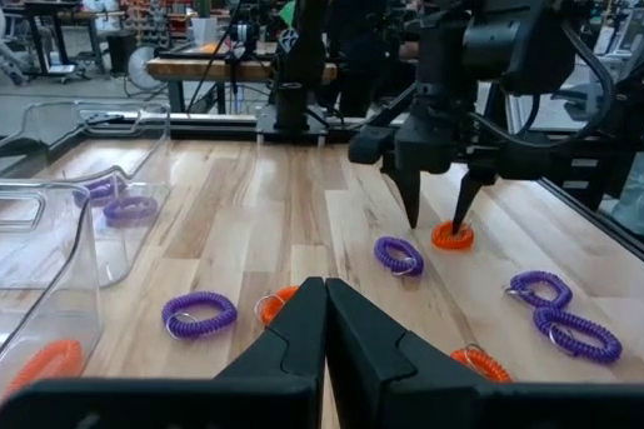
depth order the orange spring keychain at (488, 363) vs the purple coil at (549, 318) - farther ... The purple coil.
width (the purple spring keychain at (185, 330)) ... 5.2 centimeters.
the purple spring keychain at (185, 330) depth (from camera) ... 29.3 centimeters.
